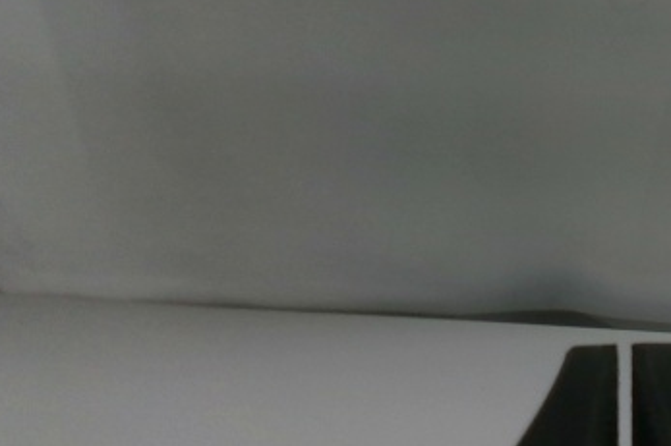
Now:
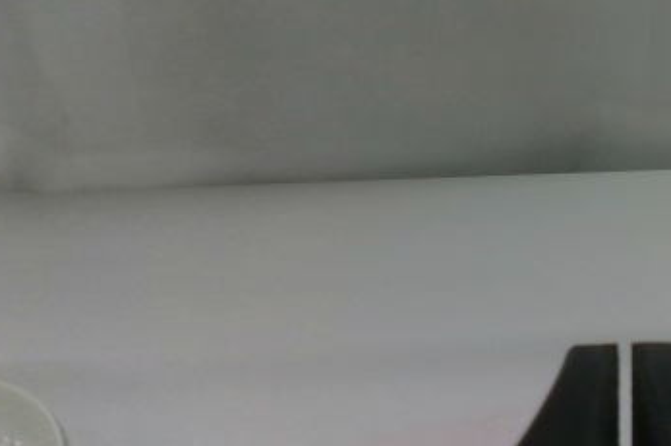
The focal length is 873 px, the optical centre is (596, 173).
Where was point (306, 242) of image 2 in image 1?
[273, 414]
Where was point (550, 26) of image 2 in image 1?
[535, 197]
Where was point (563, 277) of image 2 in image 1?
out of view
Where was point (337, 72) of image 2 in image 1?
[312, 221]
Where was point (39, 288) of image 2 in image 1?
out of view
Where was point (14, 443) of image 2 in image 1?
out of view
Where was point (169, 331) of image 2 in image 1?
out of view
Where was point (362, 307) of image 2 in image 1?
out of view
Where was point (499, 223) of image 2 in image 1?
[467, 401]
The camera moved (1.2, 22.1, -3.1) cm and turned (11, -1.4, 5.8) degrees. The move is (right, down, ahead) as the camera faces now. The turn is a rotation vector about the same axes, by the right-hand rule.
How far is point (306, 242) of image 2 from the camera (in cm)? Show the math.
Same point in image 1: (273, 414)
Lens distortion: small
Without the rotation = (273, 414) rotated by (-11, 1.4, -5.8) degrees = (309, 637)
Parallax in y = 637 − 242 = 395 px
Pixels from centre = 637 − 173 = 464 px
Depth = (focal length × move down − pixels from centre × move ahead) ÷ parallax = (873 × 22.1 − 464 × (-3.1)) ÷ 395 = (19293.3 − (-1438.4)) ÷ 395 = 20731.7 ÷ 395 = 52.5 cm
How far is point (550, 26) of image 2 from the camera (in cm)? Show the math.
Same point in image 1: (535, 197)
Lens distortion: small
Without the rotation = (535, 197) rotated by (-11, 1.4, -5.8) degrees = (567, 372)
Parallax in y = 372 − 26 = 346 px
Pixels from centre = 372 − 173 = 199 px
Depth = (focal length × move down − pixels from centre × move ahead) ÷ parallax = (873 × 22.1 − 199 × (-3.1)) ÷ 346 = (19293.3 − (-616.9)) ÷ 346 = 19910.2 ÷ 346 = 57.5 cm
